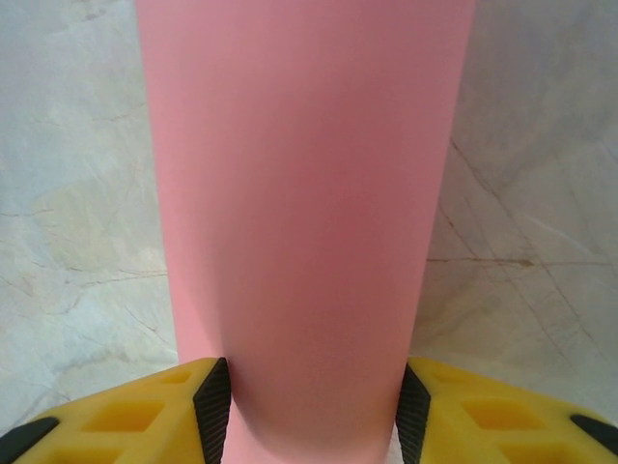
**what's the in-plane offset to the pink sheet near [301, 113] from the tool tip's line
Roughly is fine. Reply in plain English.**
To face the pink sheet head-on, the hand should translate 0 centimetres left and 6 centimetres up.

